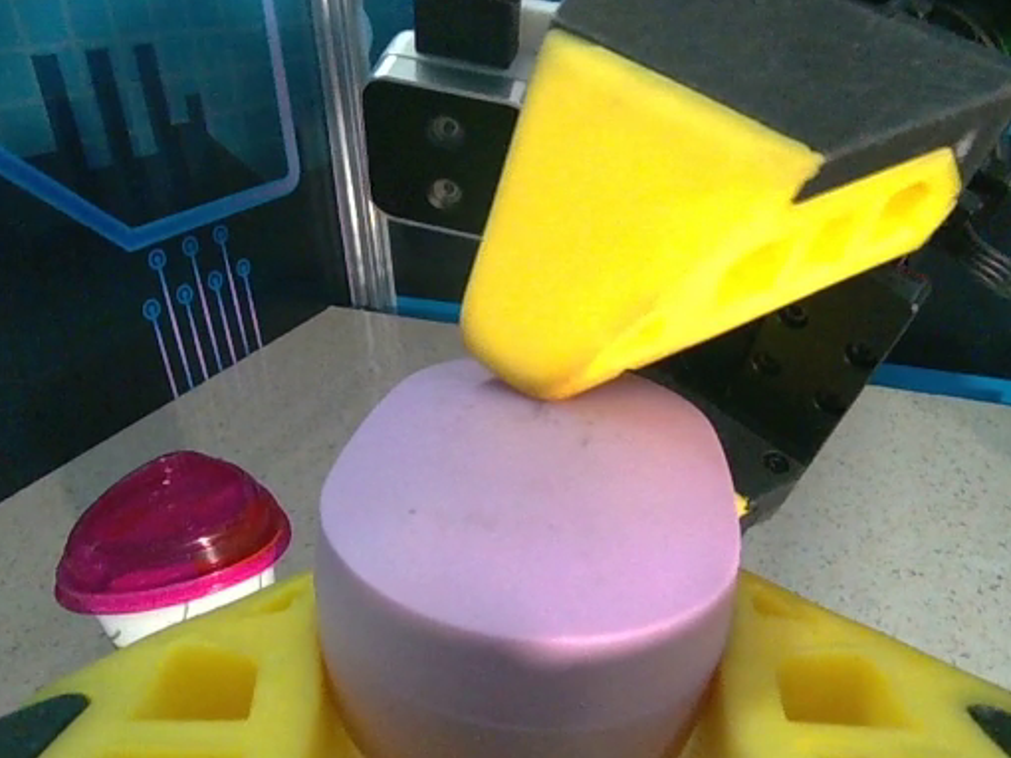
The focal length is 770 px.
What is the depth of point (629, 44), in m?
0.086
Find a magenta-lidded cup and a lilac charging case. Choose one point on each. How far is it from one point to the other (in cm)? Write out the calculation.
Magenta-lidded cup: at (187, 534), depth: about 33.7 cm
Lilac charging case: at (526, 566), depth: about 6.2 cm
Gap across the image: about 15.9 cm
Depth gap = 33.7 - 6.2 = 27.5 cm
Distance = sqrt(gap across the image^2 + depth gap^2) = sqrt(15.9^2 + 27.5^2) = 31.8 cm
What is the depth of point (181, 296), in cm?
68.5
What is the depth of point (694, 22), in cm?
8.9
